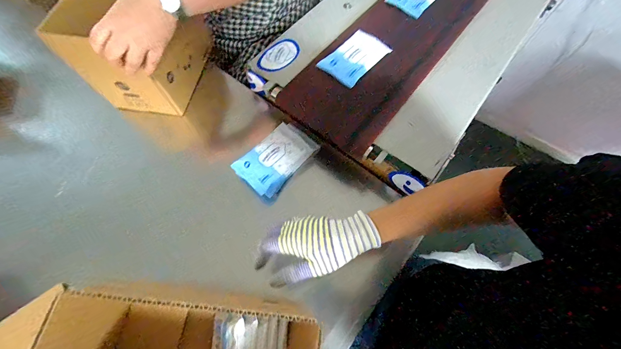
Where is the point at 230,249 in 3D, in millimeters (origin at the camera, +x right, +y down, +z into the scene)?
(-244, 231, 832)

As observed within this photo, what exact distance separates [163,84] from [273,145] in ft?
0.832

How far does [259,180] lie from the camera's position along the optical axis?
50.1 centimetres

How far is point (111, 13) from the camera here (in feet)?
1.368

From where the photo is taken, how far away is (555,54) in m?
0.504

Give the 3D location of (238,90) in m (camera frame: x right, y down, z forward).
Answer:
(-0.213, -0.249, 0.806)

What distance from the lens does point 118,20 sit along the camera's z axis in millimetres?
420

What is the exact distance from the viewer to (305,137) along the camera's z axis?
1.913 ft

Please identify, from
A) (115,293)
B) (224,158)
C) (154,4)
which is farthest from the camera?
(224,158)

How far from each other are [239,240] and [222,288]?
5.58 inches

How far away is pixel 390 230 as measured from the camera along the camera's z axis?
1.824ft

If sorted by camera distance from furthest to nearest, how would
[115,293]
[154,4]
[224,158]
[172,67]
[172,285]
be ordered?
[224,158] > [172,285] > [115,293] > [172,67] > [154,4]

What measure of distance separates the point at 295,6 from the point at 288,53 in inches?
12.67

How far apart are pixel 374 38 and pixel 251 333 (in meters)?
0.609

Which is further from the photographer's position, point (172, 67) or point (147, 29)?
point (172, 67)

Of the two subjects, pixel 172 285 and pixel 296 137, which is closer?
pixel 296 137

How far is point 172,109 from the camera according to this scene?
604 millimetres

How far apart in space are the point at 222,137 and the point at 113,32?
423mm

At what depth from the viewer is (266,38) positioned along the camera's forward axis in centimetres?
77.1

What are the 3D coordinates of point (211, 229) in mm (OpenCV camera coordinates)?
(-299, 167, 823)

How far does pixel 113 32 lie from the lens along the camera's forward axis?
1.396 feet

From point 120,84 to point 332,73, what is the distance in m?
0.439

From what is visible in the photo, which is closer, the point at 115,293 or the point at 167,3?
the point at 167,3
